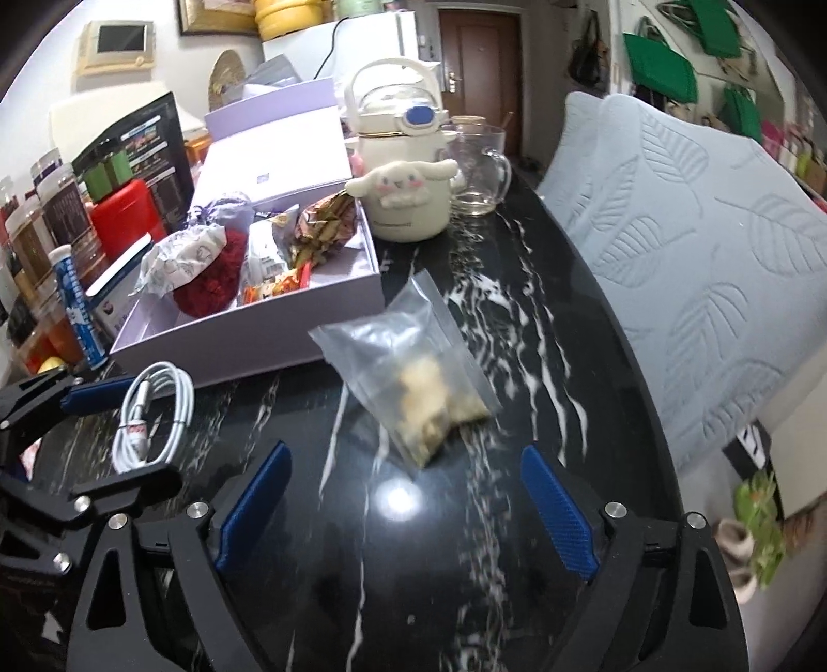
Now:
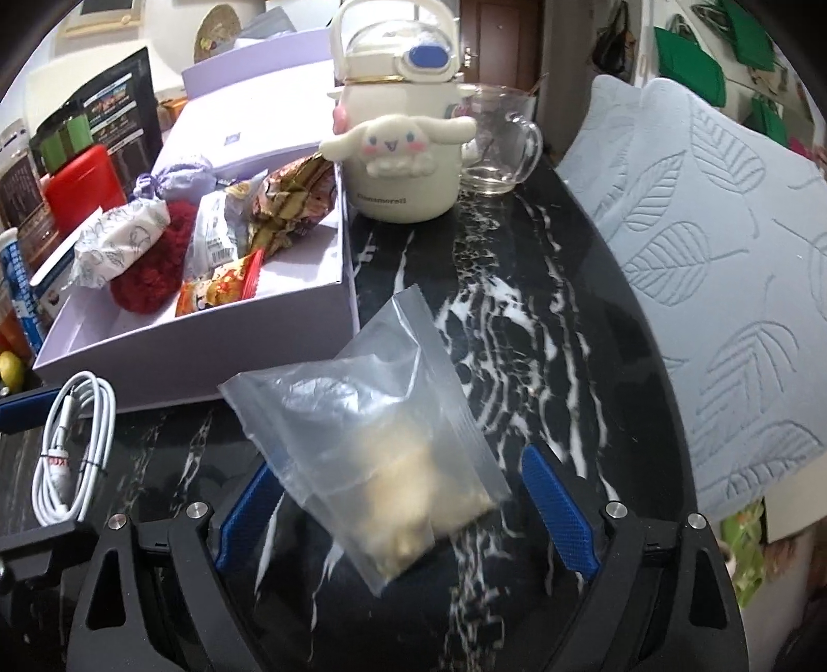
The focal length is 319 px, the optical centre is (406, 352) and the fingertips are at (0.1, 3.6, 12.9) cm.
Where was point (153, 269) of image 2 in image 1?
[215, 280]
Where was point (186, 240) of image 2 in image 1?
[239, 259]
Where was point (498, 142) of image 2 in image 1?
[480, 169]
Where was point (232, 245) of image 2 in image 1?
[282, 261]
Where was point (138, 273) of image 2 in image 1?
[202, 282]
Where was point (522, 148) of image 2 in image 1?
[496, 175]
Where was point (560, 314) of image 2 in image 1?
[531, 295]
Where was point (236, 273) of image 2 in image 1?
[293, 277]
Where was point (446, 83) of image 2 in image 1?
[434, 133]
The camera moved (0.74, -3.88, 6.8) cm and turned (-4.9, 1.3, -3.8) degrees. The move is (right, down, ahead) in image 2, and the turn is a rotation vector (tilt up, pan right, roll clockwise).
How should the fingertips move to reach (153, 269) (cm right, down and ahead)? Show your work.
In image 1: (215, 280)
Lens distortion: too large to triangulate
Depth ≈ 17.3 cm
Right of the camera ≈ -18.5 cm
Down from the camera ≈ -6.1 cm
From the fingertips = (right, down, depth) - fingertips = (-18.5, -6.1, 17.3) - (0.1, 3.6, 12.9) = (-18.6, -9.7, 4.4) cm
Between the fingers? no
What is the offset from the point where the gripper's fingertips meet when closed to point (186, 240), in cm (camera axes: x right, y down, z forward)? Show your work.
In image 1: (239, 259)
Lens distortion: too large to triangulate
Depth ≈ 19.8 cm
Right of the camera ≈ -17.6 cm
Down from the camera ≈ -9.0 cm
From the fingertips = (right, down, depth) - fingertips = (-17.6, -9.0, 19.8) - (0.1, 3.6, 12.9) = (-17.7, -12.6, 6.9) cm
Between the fingers? no
